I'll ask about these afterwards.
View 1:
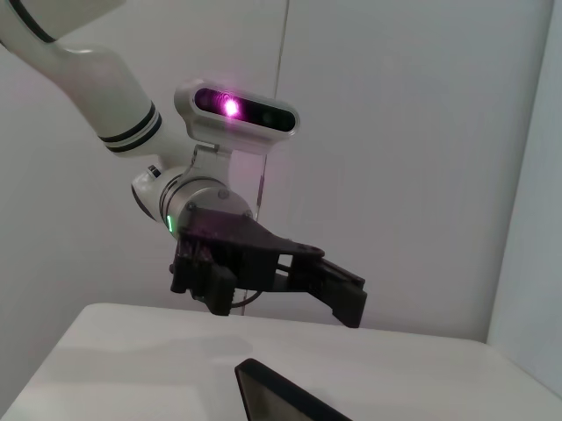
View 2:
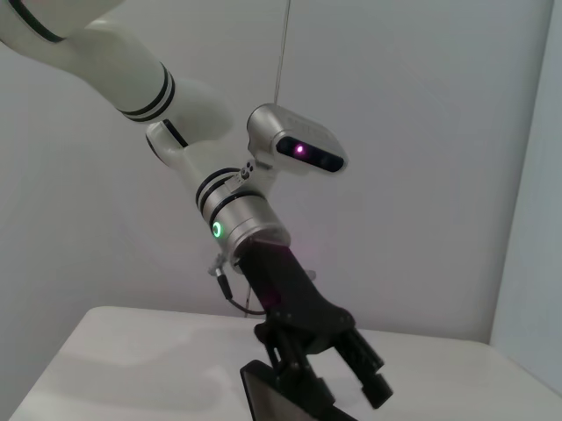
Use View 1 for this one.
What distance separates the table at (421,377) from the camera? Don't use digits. six hundred fifty-four millimetres
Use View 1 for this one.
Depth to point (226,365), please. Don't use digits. five hundred eighty-nine millimetres
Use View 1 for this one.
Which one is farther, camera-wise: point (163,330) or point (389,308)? point (389,308)
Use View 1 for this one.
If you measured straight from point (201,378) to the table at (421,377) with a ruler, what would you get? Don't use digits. two hundred seventy-six millimetres
